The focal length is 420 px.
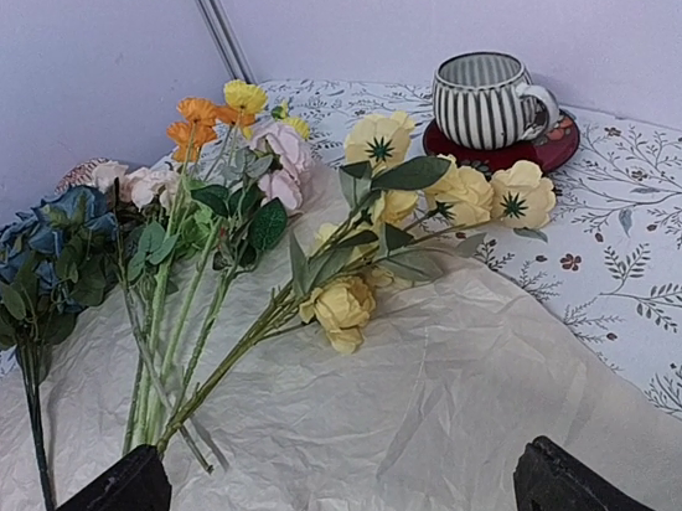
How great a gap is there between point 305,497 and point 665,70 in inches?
19.04

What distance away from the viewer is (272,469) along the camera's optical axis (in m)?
0.237

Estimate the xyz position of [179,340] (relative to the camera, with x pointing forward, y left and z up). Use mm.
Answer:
(343, 140, -74)

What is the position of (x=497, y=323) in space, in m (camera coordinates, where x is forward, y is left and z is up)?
(0.263, -0.103, -0.044)

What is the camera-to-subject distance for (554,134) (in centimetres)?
36.0

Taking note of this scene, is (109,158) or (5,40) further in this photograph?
(109,158)

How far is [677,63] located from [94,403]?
63.6 centimetres

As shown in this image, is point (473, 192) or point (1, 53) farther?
point (1, 53)

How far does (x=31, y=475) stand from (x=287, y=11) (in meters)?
0.684

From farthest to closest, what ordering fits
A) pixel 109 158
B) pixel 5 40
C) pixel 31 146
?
pixel 109 158 > pixel 31 146 > pixel 5 40

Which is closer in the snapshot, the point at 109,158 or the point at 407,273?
the point at 407,273

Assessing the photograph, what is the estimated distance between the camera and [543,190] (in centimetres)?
28.9

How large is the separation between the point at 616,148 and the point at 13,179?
0.801 meters

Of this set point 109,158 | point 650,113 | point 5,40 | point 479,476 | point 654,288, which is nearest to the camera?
point 479,476

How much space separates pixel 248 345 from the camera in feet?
0.933

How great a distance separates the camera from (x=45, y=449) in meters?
0.287

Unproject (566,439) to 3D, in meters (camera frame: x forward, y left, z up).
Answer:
(0.199, -0.126, -0.103)

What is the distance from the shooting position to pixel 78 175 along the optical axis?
0.582 metres

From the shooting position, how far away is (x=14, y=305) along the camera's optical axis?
13.69 inches

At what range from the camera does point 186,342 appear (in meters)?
0.340

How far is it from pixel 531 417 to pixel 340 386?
0.124 meters

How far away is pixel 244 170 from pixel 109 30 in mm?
431

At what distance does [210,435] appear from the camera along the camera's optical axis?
10.57 inches
